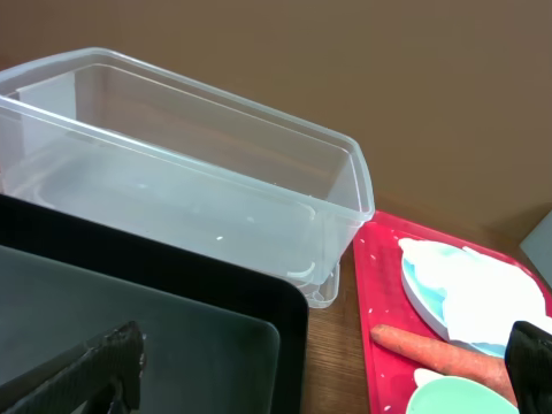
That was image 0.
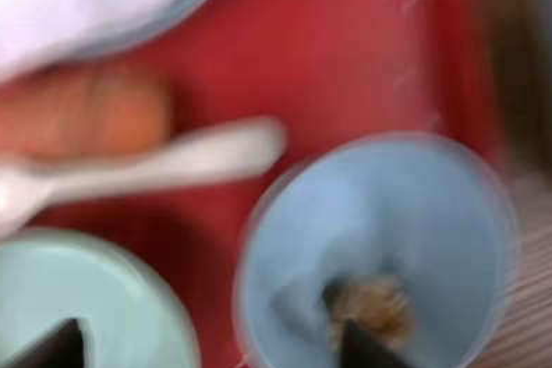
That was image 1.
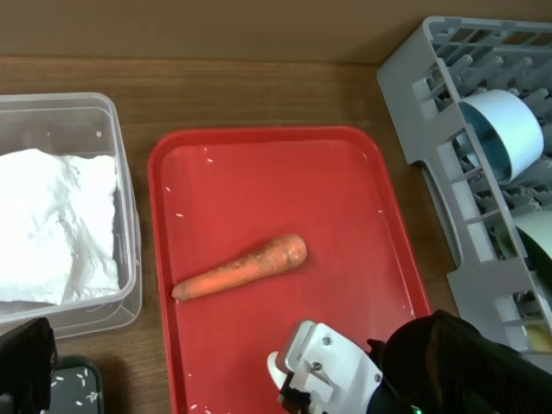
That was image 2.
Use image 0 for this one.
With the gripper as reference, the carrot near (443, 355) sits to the right.
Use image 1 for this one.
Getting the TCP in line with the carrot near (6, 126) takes 3.0 inches left and 0.7 inches up.
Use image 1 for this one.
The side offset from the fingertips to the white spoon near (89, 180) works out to 2.0 inches left.
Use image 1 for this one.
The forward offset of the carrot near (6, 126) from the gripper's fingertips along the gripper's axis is 3.4 inches.
